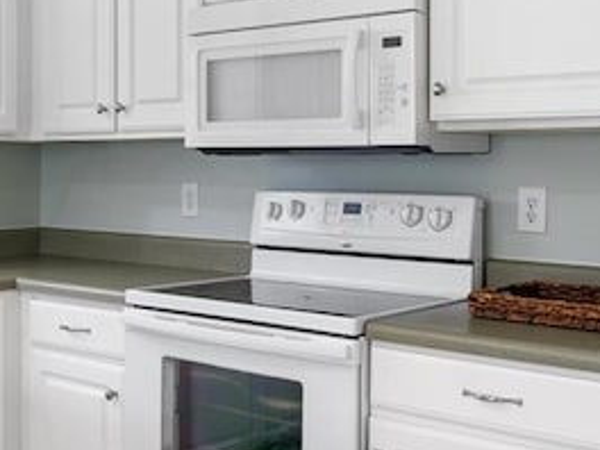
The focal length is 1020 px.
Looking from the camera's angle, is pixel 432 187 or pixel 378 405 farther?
pixel 432 187

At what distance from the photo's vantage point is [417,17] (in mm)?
2543

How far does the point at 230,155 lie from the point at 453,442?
1.35 metres

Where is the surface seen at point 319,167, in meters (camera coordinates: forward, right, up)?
(3.17, 0.06, 0.18)

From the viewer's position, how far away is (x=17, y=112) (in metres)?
3.38

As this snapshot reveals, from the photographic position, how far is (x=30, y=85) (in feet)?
11.2

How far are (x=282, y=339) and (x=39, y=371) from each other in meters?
0.96

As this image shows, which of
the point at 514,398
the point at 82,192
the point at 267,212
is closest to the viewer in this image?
the point at 514,398

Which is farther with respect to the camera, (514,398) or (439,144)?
(439,144)

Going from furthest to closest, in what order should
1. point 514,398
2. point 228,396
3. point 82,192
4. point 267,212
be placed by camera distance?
point 82,192 > point 267,212 > point 228,396 > point 514,398

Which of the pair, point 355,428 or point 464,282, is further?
point 464,282

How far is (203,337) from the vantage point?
2.55 m

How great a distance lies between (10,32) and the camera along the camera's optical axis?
3.33 m

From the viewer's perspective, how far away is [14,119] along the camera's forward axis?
337 cm

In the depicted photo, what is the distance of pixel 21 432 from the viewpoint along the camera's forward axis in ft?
10.1

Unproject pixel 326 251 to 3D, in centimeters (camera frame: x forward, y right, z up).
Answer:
(302, 7, -8)

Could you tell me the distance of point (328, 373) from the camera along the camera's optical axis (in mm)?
2365

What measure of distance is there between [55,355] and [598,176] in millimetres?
1576

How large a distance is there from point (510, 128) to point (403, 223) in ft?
1.57

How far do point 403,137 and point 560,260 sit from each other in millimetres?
554

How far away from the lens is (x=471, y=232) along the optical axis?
2794mm

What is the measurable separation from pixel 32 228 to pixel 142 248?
1.84 feet

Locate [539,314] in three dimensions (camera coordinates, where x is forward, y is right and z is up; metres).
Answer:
(2.39, 0.53, -0.20)
